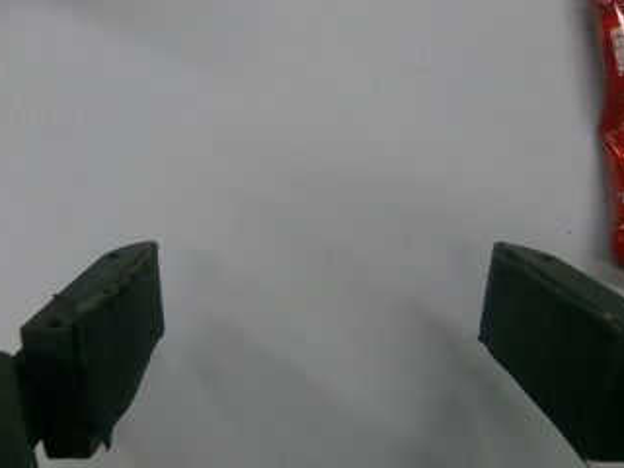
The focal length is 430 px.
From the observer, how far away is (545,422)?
11.1cm

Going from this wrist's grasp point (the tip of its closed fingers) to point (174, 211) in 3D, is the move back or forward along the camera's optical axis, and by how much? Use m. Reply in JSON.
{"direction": "forward", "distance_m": 0.024}

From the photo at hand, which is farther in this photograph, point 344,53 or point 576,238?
point 344,53

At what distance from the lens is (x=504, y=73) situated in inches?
6.66

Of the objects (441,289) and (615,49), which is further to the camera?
(615,49)

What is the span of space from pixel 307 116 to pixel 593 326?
0.114 metres

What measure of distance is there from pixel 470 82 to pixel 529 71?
2.5 cm

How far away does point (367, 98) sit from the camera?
16.0 cm

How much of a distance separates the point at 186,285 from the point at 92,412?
64 mm

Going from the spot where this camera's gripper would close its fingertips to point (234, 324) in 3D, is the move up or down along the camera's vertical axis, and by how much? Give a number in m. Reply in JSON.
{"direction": "down", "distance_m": 0.019}

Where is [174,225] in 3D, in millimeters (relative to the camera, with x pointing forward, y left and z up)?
(134, 45, 3)

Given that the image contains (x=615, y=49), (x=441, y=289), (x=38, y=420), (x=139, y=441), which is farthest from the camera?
(x=615, y=49)

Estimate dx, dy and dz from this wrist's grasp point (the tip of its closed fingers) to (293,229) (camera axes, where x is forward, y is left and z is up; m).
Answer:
(0.022, 0.007, 0.008)

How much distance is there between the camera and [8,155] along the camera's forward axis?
0.146 metres

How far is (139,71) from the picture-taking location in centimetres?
16.6

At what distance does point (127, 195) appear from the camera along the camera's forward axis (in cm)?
13.9

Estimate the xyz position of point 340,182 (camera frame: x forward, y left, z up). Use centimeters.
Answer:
(14.2, -0.9, 1.7)

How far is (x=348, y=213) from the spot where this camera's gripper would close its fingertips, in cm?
3.0

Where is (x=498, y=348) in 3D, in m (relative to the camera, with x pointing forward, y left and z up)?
(0.088, -0.038, -0.023)

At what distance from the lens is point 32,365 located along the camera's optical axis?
59mm

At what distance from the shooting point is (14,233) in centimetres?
13.2

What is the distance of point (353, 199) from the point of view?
14.0cm

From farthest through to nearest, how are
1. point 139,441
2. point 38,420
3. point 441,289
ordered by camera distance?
point 441,289 > point 139,441 > point 38,420

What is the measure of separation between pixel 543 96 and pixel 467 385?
11.3cm

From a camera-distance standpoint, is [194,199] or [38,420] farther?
[194,199]

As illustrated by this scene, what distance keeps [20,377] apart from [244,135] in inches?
4.29

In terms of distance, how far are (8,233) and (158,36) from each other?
0.335 feet
